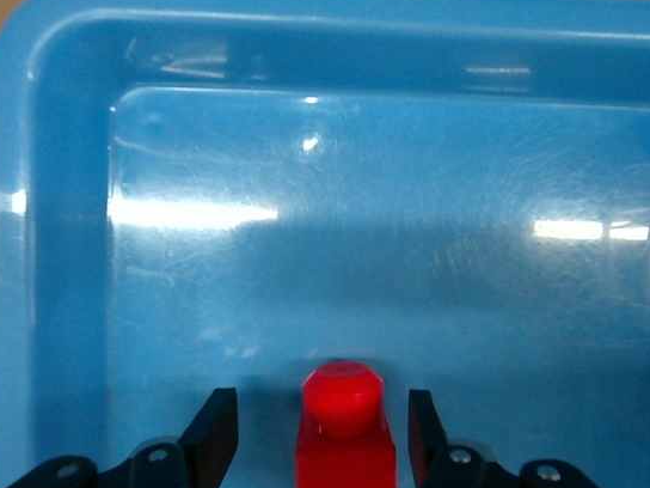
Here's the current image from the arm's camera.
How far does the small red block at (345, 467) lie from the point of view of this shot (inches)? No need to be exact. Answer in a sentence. The small red block at (345, 467) appears at a camera distance of 5 in.
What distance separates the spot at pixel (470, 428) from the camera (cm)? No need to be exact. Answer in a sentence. Relative to the camera, the spot at pixel (470, 428) sits at a depth of 17 cm.
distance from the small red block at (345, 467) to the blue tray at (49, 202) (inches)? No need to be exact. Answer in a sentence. Measured point to point, the small red block at (345, 467) and the blue tray at (49, 202) are 5 in apart.
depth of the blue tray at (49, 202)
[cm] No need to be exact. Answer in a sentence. The estimated depth of the blue tray at (49, 202) from the camera is 15 cm.
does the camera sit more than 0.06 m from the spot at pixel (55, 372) Yes
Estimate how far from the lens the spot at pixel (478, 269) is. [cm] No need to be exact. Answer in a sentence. Seen from the camera, the spot at pixel (478, 269) lies at a depth of 17 cm.
